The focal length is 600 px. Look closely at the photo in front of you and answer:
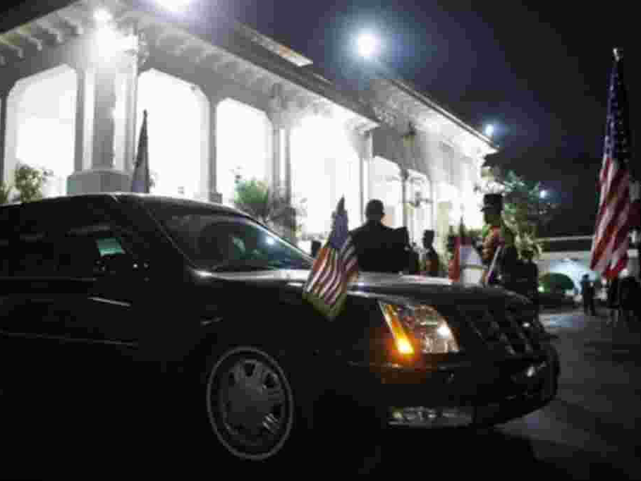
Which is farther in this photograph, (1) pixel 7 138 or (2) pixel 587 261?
(2) pixel 587 261

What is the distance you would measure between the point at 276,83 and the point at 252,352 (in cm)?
1472

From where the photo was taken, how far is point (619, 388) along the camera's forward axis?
18.3 feet

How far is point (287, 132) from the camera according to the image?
1768 cm

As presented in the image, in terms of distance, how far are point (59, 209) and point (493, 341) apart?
9.29ft

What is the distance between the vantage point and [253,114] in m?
17.4

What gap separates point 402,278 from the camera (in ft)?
12.1

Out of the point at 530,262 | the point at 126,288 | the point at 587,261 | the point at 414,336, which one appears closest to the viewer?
the point at 414,336

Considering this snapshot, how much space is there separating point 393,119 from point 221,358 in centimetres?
2415

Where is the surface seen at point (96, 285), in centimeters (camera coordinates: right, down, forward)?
(-130, 26, 349)

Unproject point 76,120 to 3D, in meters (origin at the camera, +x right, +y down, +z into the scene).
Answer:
(-5.26, -2.59, 12.94)

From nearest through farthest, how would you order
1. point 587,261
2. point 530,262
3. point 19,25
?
point 530,262 < point 19,25 < point 587,261

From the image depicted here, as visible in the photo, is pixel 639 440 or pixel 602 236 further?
pixel 602 236

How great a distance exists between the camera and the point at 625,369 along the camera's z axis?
22.7 ft

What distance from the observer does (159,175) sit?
17085 mm

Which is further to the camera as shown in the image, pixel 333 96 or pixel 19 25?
pixel 333 96

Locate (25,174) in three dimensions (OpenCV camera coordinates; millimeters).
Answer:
(-6710, -1497, 13613)

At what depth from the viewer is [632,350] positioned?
9019 millimetres

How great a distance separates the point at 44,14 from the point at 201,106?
4109mm

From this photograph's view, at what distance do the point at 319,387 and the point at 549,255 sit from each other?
4497 cm

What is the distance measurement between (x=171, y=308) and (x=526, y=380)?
1901 millimetres

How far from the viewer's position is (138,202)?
372cm

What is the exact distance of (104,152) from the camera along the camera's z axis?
1257 centimetres
